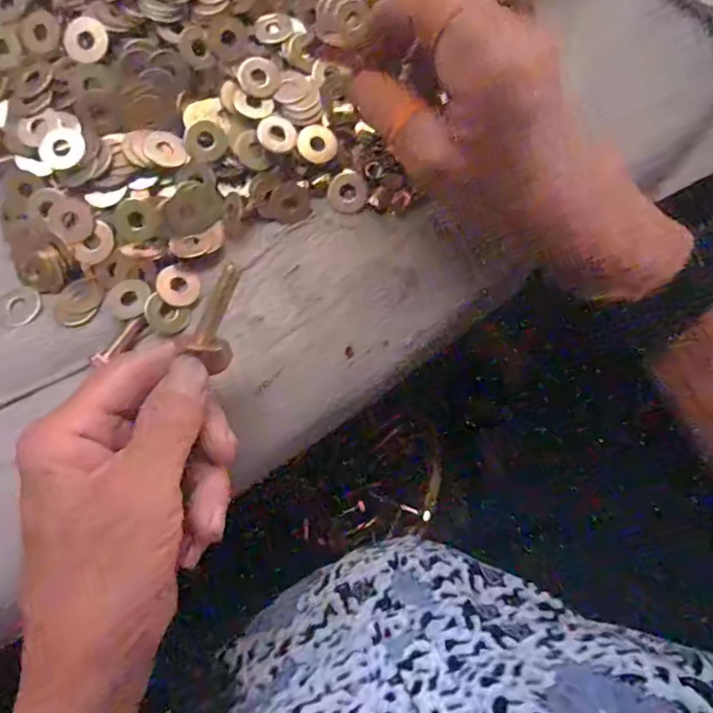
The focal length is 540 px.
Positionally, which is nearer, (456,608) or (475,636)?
(475,636)

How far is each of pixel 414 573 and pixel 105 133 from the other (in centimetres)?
28.1

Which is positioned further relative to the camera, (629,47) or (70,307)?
(629,47)

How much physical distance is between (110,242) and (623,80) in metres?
0.31

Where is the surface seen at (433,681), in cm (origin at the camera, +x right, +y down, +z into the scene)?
(3.1, 13.4, 24.4)

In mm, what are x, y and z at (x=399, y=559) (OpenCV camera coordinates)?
(22, 113, 322)

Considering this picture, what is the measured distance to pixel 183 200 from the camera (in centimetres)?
25.5

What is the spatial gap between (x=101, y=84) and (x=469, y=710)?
310 millimetres

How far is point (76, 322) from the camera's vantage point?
0.809ft

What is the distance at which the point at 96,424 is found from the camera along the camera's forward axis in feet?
0.60

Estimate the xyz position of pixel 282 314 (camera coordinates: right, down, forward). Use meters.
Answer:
(-0.037, -0.021, 0.258)

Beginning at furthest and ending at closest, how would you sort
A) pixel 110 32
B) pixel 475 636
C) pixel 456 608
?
pixel 456 608, pixel 475 636, pixel 110 32

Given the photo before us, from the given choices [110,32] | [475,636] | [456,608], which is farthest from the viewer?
[456,608]

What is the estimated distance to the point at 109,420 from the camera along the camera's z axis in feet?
0.61

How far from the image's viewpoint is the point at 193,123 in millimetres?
252

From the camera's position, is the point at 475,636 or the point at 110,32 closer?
the point at 110,32

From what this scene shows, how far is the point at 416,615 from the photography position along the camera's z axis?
0.974 feet

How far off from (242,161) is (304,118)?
40mm

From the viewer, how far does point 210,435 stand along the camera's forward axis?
205mm

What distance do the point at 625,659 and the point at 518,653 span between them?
0.04 metres

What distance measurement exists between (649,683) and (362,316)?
189mm

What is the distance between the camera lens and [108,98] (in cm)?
23.2

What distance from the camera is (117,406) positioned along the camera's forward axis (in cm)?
19.1
